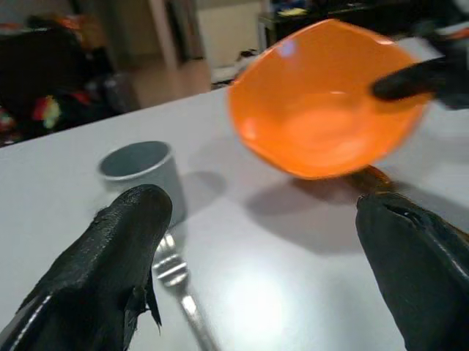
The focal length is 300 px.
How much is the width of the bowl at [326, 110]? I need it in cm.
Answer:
18.2
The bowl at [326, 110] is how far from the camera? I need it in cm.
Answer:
35.0
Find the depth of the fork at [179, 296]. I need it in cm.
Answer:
25.5
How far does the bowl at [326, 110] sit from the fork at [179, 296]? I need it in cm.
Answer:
25.7
